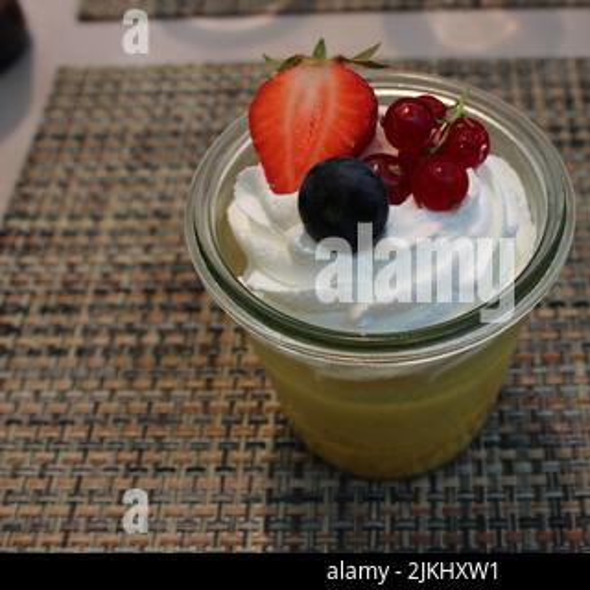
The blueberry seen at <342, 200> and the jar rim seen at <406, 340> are 2.7 centimetres apart.
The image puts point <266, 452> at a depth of 28.9 centimetres.
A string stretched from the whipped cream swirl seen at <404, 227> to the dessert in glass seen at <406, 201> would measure 0.6 centimetres.
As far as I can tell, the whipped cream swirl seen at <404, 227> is 24.7 centimetres from the camera.
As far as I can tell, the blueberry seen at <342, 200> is 23.4 centimetres from the camera.
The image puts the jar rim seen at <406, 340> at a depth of 23.7 centimetres.
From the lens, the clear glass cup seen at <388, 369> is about 24.7 centimetres away.
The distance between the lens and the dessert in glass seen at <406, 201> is 25.0 centimetres.
